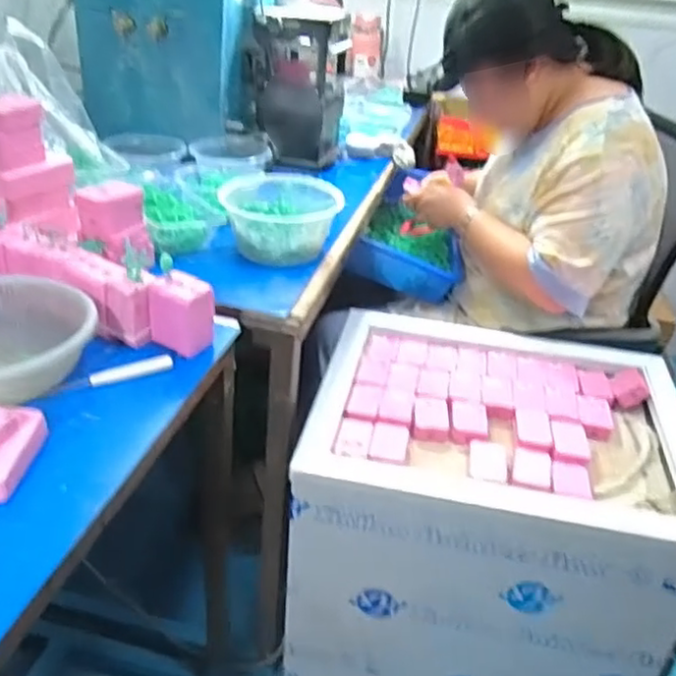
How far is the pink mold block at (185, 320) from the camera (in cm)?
71.8
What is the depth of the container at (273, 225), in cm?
97.1
